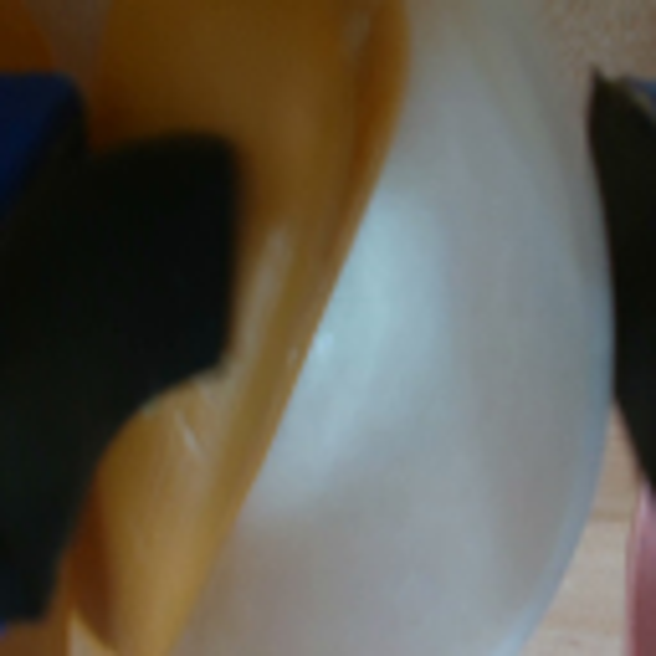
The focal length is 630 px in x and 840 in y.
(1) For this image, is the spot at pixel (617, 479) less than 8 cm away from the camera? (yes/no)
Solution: No.
